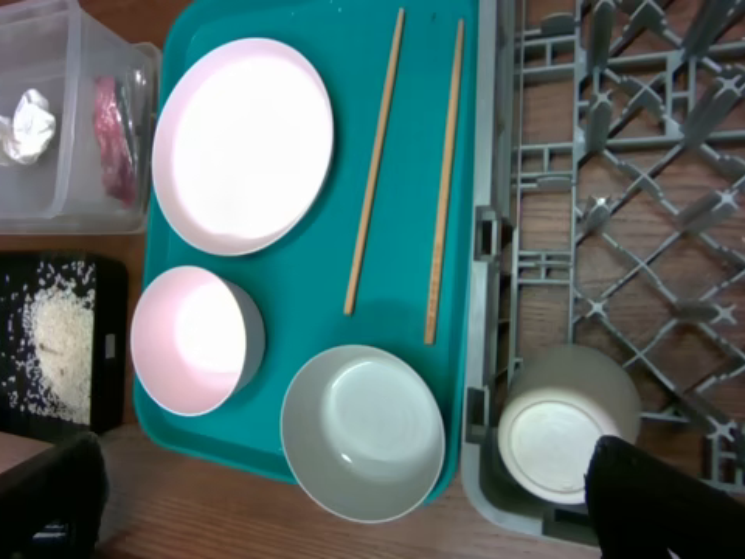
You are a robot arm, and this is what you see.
The bowl at (199, 336) and the small cup at (575, 404) differ in distance from the gripper's fingertips, and the closer object is the small cup.
With respect to the small white plate at (244, 126), the small cup at (575, 404) is positioned to the right in the frame.
In this shot, the vertical image direction of the small white plate at (244, 126) with respect to the bowl at (199, 336) is up.
Pushing the small cup at (575, 404) to the small white plate at (244, 126) moves it, in depth from the camera, farther
